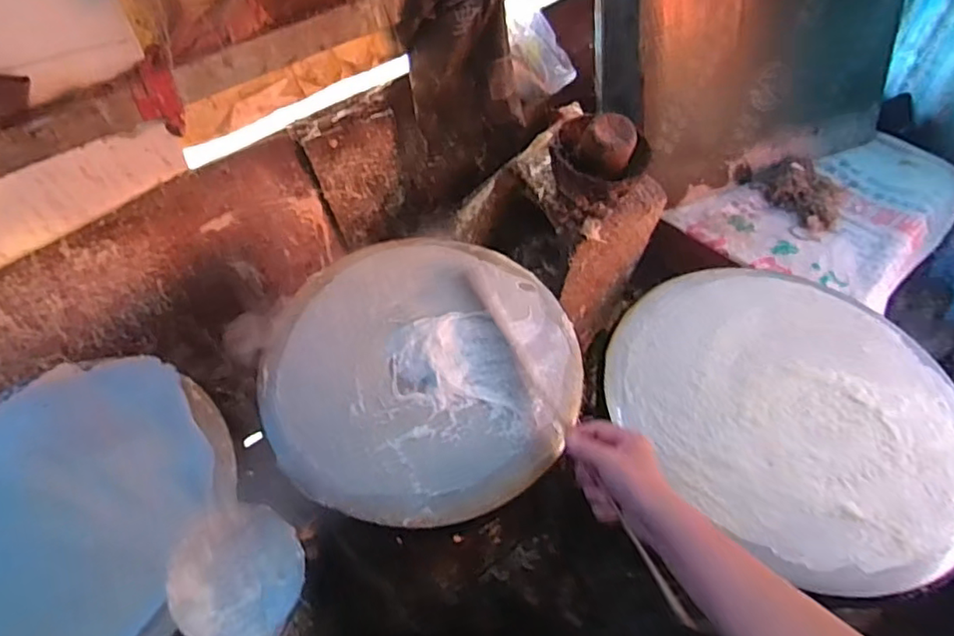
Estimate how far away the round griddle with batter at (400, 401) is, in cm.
70.8
